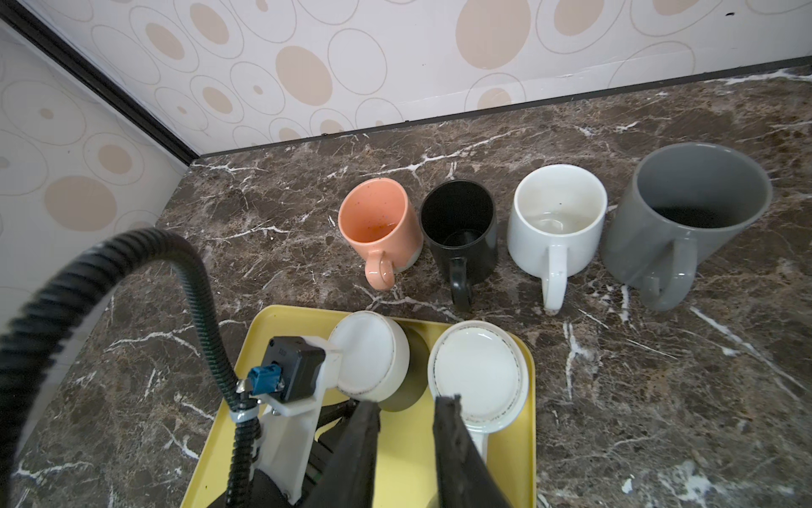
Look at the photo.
<question>If the box drawn around the grey mug located at (698, 191) is expanded until it covers the black mug located at (458, 210) too, which vertical edge of the box stays where it was, the right or left one?</question>
<answer>Right.</answer>
<question>Which side edge, right or left, could the white mug located at (559, 198) reach with the shorter sideways trip?</question>
<answer>Right.</answer>
<question>Does the white mug located at (559, 198) come after or before the image centre in a left-to-right scan?</question>
<answer>After.</answer>
<question>Suppose a tracker confused the two and placed the grey mug located at (698, 191) at the orange mug located at (379, 226)'s location. In the image, is its error toward the right or left?</question>
<answer>Left.</answer>
<question>In the camera image, with column numbers increasing rightward, does the black mug located at (458, 210) have a smaller or larger column number than the gripper?</question>
<answer>Larger.</answer>
